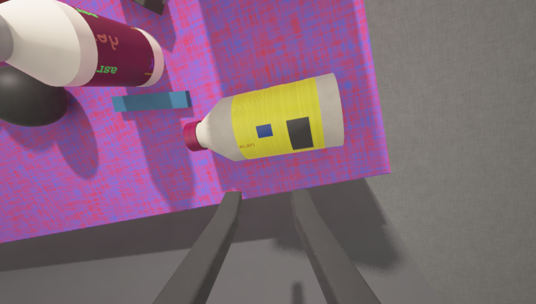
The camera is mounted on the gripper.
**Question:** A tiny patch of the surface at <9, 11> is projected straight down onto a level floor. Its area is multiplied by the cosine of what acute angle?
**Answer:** 57°

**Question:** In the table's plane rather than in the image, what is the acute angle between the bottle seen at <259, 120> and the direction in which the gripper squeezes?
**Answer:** 10°

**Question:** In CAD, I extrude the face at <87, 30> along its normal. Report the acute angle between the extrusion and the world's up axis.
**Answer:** 90°

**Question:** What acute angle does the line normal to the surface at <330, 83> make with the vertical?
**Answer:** 48°

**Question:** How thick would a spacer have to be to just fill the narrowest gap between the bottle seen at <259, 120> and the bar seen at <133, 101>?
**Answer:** 2.5 centimetres

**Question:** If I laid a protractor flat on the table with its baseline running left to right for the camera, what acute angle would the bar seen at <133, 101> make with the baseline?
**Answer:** 4°

